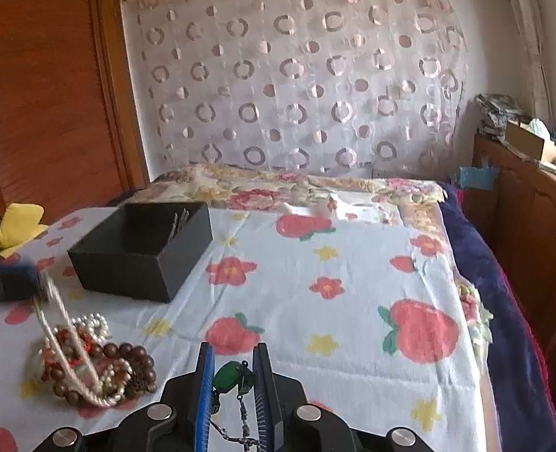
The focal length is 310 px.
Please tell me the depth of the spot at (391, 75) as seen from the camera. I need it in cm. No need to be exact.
178 centimetres
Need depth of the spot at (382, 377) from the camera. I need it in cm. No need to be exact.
21 centimetres
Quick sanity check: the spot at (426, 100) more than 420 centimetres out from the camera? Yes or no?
no
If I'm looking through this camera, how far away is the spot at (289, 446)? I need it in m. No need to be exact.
0.06 metres
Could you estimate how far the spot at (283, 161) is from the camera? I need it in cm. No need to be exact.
222 centimetres
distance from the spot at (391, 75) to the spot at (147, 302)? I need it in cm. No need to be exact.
206 centimetres
